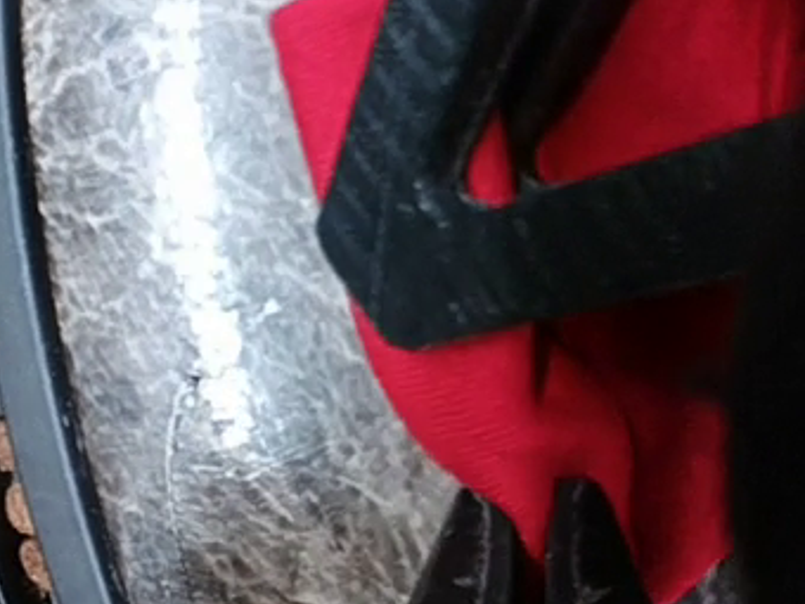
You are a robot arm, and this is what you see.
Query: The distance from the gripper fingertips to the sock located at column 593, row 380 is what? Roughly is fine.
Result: The fingertips are 17 millimetres from the sock located at column 593, row 380.
